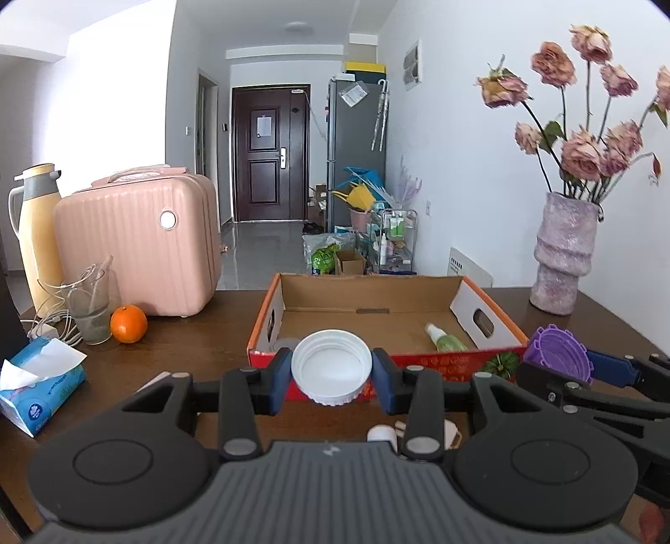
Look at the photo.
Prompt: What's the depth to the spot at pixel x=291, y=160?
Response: 4.42 metres

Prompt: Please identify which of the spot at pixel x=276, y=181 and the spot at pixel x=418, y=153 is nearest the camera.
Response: the spot at pixel x=418, y=153

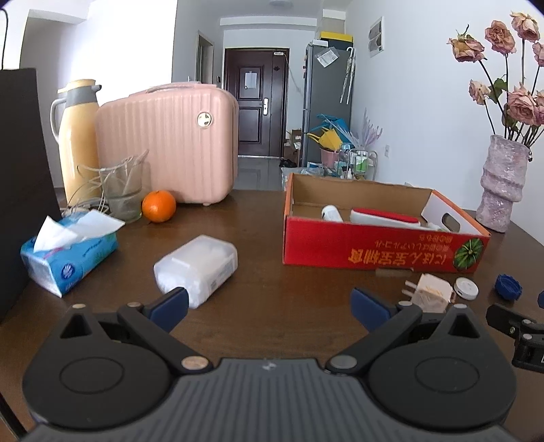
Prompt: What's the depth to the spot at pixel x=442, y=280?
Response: 0.24 metres

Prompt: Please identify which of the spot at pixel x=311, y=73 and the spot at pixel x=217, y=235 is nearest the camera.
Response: the spot at pixel x=217, y=235

